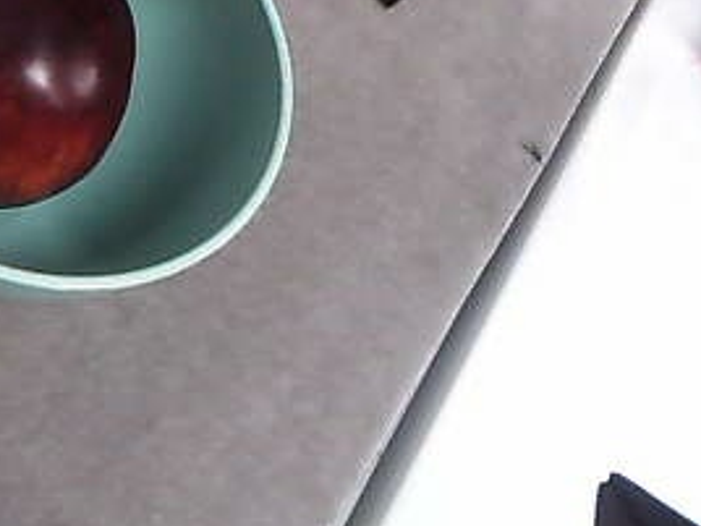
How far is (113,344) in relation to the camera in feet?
1.001

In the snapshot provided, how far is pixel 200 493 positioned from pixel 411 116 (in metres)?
0.145

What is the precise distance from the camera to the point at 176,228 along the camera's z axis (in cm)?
27.9

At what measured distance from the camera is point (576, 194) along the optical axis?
410 mm

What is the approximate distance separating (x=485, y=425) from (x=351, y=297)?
0.184ft

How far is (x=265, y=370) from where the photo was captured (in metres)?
0.326

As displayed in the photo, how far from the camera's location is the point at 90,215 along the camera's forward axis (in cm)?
29.7

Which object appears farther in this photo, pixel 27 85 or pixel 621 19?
pixel 621 19

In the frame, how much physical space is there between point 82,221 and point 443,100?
0.145m

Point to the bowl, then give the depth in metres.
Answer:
(221, 160), 0.291 metres

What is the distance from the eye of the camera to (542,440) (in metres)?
0.368

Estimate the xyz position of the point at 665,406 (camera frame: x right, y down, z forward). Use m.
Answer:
(0.103, 0.047, 0.399)

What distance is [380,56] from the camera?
1.265ft

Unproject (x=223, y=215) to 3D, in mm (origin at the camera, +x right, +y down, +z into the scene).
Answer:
(-29, -11, 272)

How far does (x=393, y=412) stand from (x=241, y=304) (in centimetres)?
5.5

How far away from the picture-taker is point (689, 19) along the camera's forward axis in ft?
1.554

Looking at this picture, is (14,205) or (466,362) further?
(466,362)

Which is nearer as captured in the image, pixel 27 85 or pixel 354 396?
pixel 27 85
